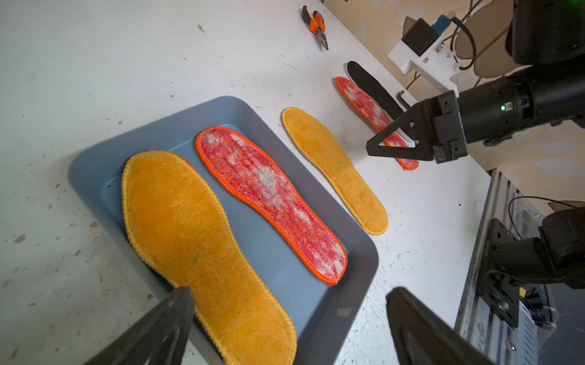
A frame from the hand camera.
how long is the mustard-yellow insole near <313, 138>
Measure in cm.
around 24 cm

